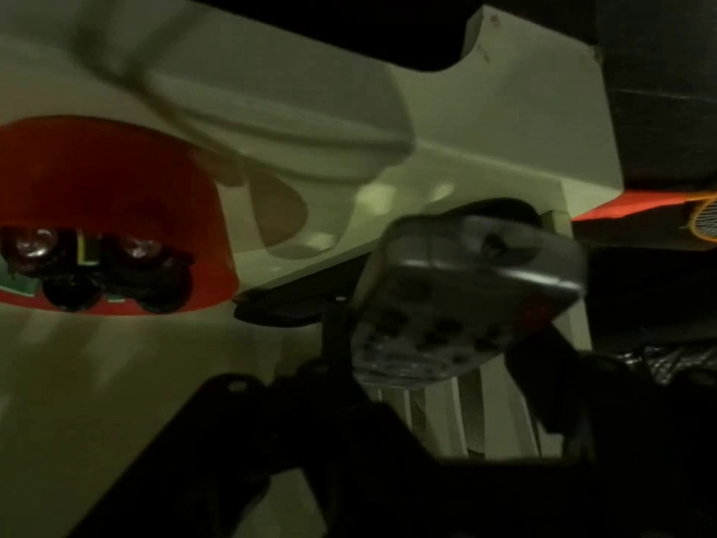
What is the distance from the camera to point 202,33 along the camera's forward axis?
0.20 metres

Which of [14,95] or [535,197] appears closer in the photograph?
[14,95]

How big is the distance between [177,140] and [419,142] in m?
0.10

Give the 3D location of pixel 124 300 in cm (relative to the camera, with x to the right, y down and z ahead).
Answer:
(-10.9, 1.5, 24.9)

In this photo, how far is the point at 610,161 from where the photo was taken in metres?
0.29

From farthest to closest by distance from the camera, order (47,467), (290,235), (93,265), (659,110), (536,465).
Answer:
(659,110)
(47,467)
(290,235)
(93,265)
(536,465)

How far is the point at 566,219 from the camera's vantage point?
0.29 metres

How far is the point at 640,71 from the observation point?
338 mm

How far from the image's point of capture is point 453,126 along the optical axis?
243 millimetres

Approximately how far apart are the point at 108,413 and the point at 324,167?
0.837 ft

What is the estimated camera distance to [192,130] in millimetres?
208

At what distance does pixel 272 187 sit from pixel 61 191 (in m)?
0.10

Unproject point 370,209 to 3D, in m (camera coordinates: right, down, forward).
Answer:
(0.006, -0.030, 0.281)

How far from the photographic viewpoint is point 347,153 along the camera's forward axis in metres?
0.23

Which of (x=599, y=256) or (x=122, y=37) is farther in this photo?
(x=599, y=256)

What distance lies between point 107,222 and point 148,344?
0.811 ft

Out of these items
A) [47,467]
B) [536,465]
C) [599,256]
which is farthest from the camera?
[599,256]

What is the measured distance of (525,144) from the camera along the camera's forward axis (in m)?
0.26

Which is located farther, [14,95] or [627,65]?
[627,65]

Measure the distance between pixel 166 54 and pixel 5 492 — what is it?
0.30 meters

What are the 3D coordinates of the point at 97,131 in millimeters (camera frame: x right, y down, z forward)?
(-94, -49, 194)

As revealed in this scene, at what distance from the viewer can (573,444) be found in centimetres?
11.8

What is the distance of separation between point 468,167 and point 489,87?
4.3cm
